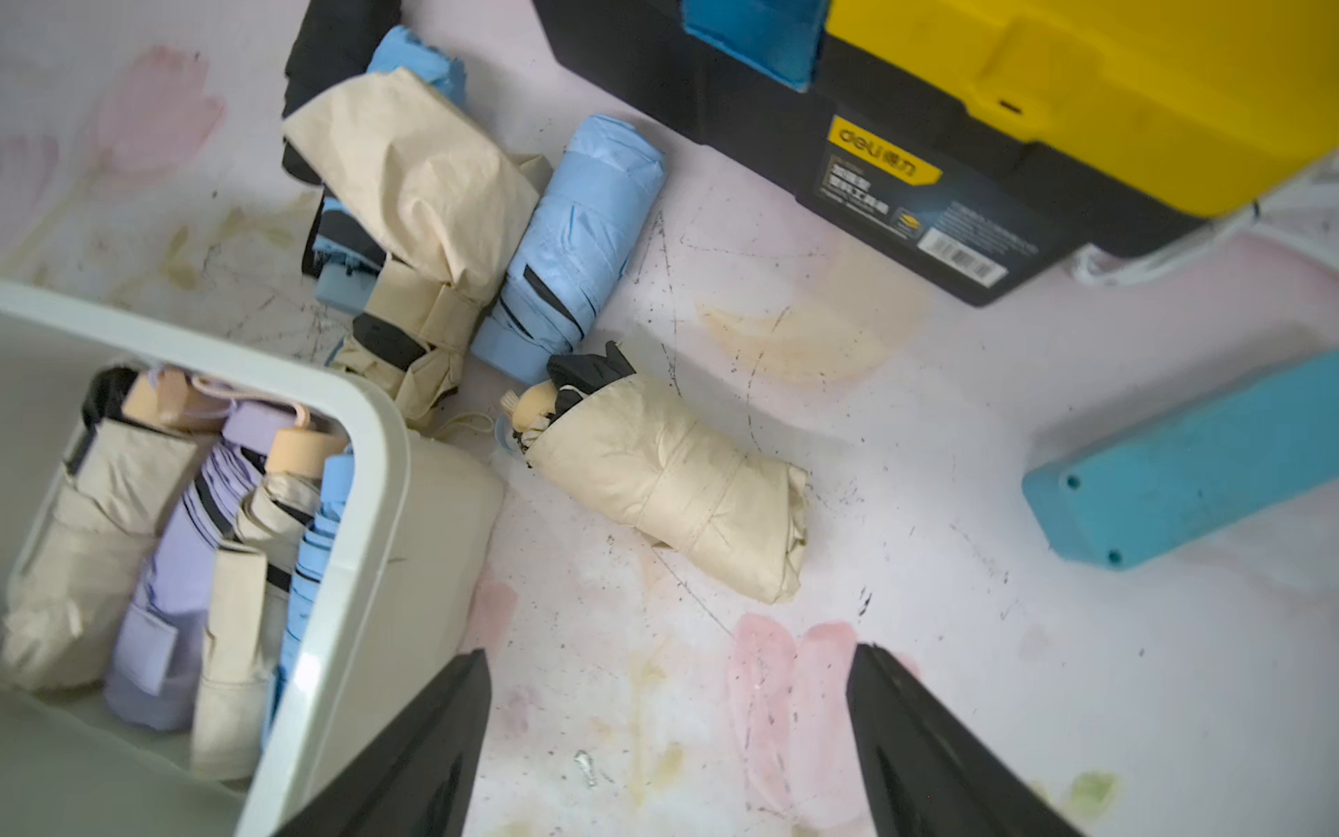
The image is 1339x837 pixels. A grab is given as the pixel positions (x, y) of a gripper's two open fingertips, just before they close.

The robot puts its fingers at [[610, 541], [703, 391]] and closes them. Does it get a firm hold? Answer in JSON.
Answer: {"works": true}

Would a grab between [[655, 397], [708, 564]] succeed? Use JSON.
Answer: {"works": false, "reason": "too_narrow"}

